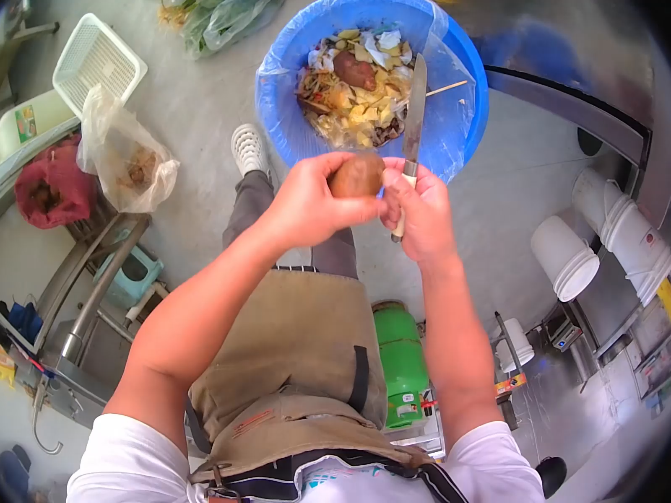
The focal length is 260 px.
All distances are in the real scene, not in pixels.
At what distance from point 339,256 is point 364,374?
274 mm

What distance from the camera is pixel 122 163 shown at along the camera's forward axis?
0.634 meters

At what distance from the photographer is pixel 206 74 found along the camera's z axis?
0.593m

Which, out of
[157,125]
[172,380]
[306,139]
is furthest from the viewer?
[157,125]

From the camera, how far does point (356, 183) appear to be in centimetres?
24.9

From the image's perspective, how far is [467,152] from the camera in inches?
17.13

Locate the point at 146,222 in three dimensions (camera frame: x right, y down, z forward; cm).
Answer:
(-77.9, -11.7, 85.8)

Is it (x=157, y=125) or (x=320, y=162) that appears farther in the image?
(x=157, y=125)

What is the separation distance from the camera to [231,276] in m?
0.228

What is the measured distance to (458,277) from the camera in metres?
0.271

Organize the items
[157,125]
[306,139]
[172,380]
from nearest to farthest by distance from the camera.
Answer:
[172,380]
[306,139]
[157,125]

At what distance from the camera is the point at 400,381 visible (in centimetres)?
113.2

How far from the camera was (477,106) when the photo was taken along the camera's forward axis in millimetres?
377

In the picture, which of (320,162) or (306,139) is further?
(306,139)

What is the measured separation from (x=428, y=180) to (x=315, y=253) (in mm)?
407

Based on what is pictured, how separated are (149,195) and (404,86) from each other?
86.3 centimetres

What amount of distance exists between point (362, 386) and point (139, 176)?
1.010m

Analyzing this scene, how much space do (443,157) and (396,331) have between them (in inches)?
36.36

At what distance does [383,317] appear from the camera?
1282 millimetres

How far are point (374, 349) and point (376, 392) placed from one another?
88mm

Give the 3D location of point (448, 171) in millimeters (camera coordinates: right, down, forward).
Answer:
(227, -156, 465)

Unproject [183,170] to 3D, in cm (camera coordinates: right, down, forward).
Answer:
(-55.3, -29.5, 79.2)
